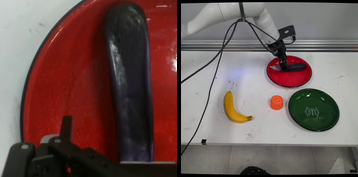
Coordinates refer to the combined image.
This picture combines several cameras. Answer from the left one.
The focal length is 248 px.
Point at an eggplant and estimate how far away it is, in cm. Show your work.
Location: (129, 82)
Endpoints: (111, 84), (150, 80)
Apparent size = sqrt((150 - 111)**2 + (84 - 80)**2) = 39 px
True size ~ 3.2 cm
Depth = focal length * true size / apparent size = 248 * 3.2 / 39 = 20.3 cm
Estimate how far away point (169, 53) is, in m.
0.239
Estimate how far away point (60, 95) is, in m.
0.238
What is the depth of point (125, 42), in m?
0.209
